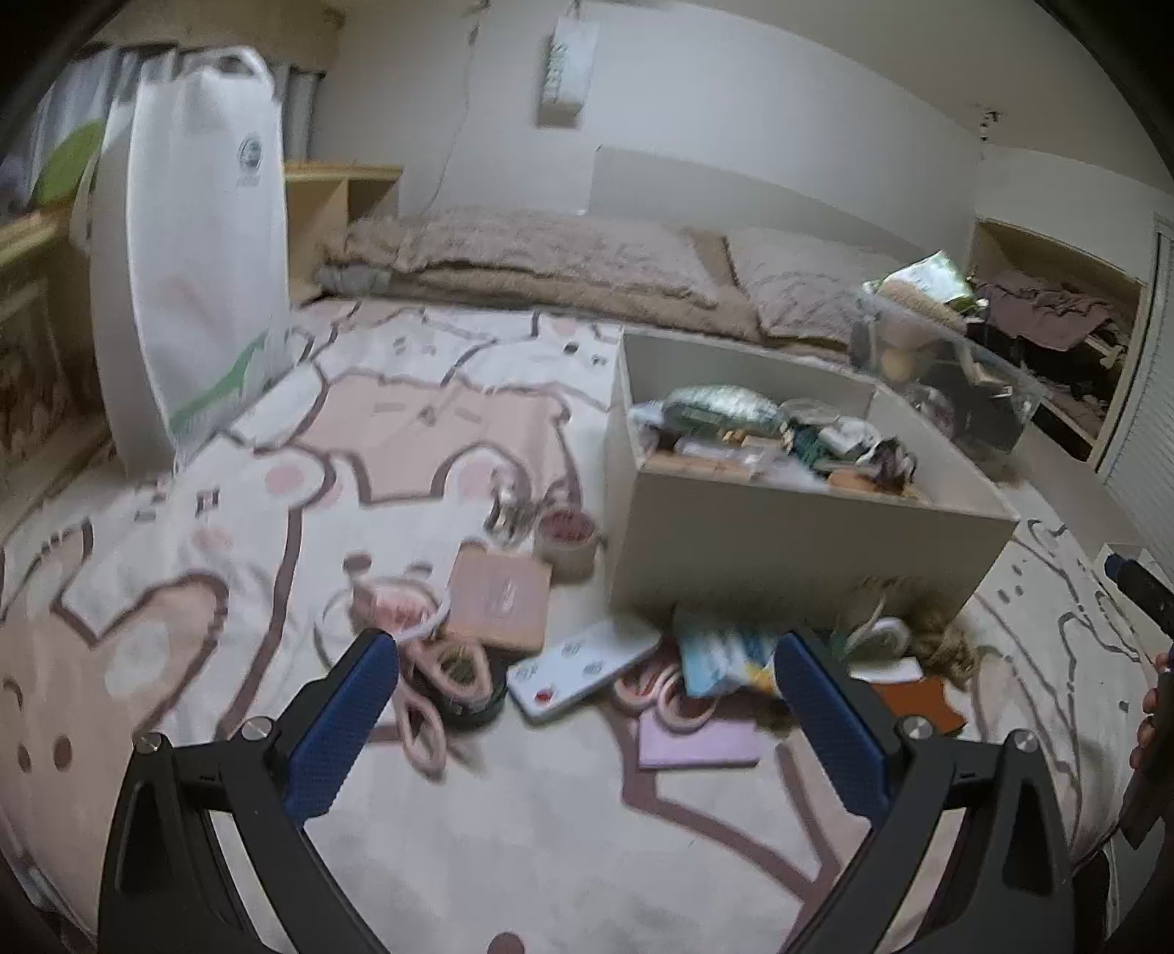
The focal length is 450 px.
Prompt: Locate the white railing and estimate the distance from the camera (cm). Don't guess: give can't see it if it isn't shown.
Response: can't see it

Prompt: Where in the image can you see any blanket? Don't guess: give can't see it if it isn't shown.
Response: (558, 257)

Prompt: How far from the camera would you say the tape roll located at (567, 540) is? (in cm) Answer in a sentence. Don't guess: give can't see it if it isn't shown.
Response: It's roughly 30.1 centimeters from the lens.

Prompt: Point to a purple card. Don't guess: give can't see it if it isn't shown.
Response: (698, 745)

